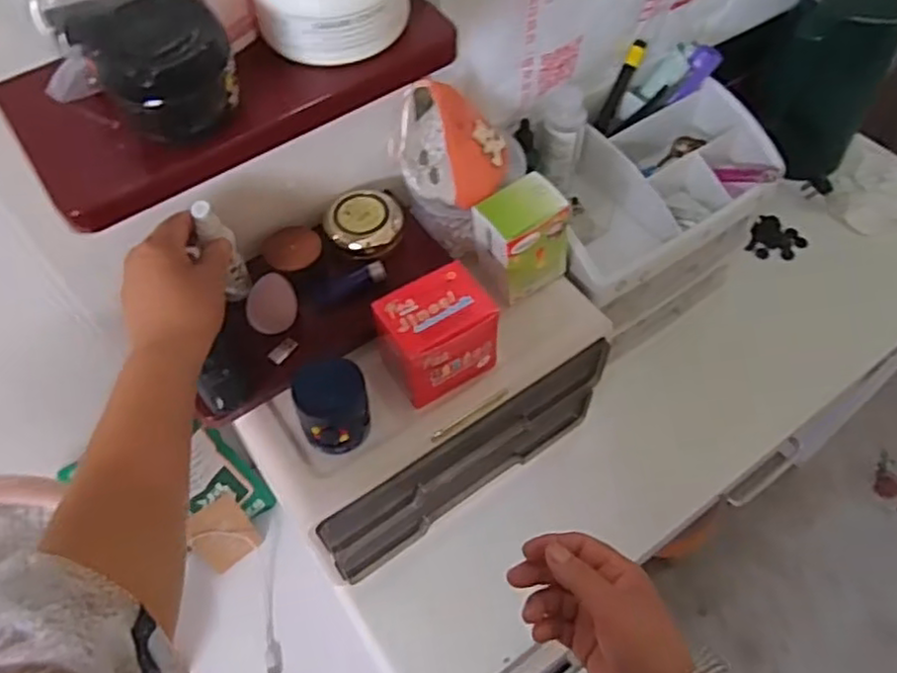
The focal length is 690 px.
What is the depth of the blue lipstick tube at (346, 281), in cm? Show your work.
Edge pixels: (315, 297), (387, 272)
Actual size ≈ 6.7 cm
Size in the image = √((387 − 315)² + (297 − 272)²) = 76 px
Distance from the camera = focal length × actual size / size in the image = 690 × 6.7 / 76 = 60.8 cm
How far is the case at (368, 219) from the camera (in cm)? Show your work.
Edge pixels: (322, 222), (404, 222)
Actual size ≈ 7.4 cm
Size in the image = 404 − 322 = 82 px
Distance from the camera = focal length × actual size / size in the image = 690 × 7.4 / 82 = 62.3 cm
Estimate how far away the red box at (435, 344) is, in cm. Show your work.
Edge pixels: (387, 358), (495, 300)
Actual size ≈ 10.3 cm
Size in the image = √((495 − 387)² + (358 − 300)²) = 123 px
Distance from the camera = focal length × actual size / size in the image = 690 × 10.3 / 123 = 57.8 cm
